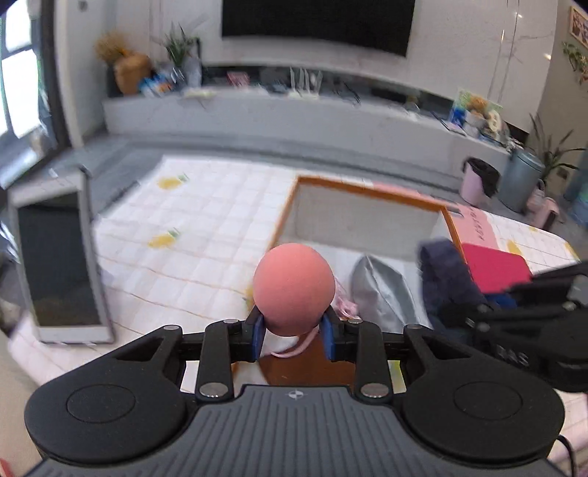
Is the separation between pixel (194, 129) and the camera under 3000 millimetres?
yes
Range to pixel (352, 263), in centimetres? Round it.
40 centimetres
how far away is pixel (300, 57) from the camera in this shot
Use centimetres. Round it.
150 centimetres
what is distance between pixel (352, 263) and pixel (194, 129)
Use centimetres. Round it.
175 centimetres
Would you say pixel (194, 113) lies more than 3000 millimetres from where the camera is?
no
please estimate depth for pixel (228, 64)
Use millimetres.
1585 millimetres
